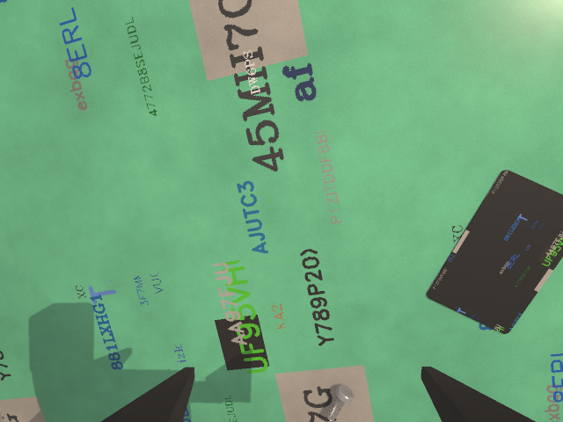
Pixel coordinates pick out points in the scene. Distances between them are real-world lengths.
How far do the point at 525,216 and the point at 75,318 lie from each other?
0.301 m

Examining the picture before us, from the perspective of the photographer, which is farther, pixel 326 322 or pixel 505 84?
pixel 326 322

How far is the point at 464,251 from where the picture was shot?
0.622 ft

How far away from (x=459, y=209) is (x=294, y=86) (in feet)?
0.389

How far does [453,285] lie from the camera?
0.194m

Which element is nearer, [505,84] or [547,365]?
[505,84]

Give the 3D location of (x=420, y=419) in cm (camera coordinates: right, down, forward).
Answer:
(9.2, 13.8, 21.4)

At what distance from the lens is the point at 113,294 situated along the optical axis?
8.95 inches

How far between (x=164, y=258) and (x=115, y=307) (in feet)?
0.179

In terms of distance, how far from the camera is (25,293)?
0.777 ft

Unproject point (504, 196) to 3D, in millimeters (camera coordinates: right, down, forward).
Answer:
(125, -8, 181)

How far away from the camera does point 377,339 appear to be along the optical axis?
0.682 ft

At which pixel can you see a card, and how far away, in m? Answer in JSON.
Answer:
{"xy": [503, 253], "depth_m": 0.187}

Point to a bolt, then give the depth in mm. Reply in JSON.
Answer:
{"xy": [339, 402], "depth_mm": 211}

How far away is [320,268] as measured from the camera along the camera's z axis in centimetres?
20.4

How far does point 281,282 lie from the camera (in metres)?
0.209

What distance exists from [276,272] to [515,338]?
150mm

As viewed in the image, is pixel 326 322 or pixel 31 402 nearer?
pixel 326 322

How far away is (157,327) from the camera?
0.228 meters
